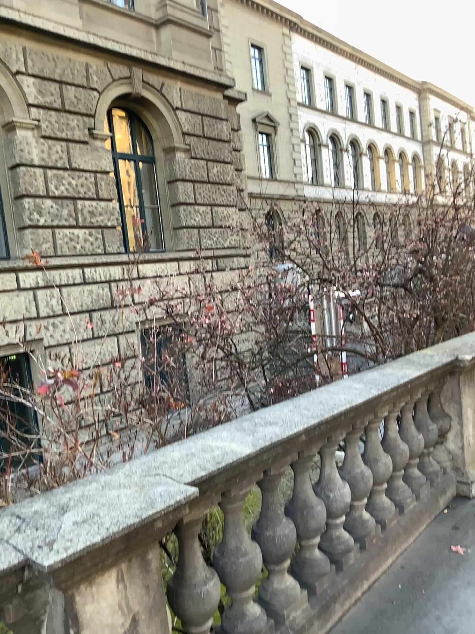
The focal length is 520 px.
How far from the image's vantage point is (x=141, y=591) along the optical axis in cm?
156

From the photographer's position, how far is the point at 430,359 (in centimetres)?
343

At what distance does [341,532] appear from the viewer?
9.06ft

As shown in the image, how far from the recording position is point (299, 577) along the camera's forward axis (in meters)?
2.42

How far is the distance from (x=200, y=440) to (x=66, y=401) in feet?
1.72

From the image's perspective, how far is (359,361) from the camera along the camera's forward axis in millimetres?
4488

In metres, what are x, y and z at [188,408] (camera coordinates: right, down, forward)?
(-0.23, 0.47, 2.49)

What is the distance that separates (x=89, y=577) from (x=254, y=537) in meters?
1.00

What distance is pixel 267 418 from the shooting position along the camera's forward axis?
2.30 meters

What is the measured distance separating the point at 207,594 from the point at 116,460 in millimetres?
593

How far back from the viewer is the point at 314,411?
2.41 m

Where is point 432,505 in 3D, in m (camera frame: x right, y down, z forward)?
(1.34, 1.33, 3.57)

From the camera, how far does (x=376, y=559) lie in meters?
2.86

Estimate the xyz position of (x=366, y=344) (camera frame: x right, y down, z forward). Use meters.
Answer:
(1.10, 0.29, 4.45)

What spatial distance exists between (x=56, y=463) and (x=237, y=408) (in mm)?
1235

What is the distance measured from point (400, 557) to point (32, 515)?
236 centimetres

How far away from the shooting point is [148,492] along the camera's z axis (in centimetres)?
158

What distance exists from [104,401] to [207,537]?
0.79m
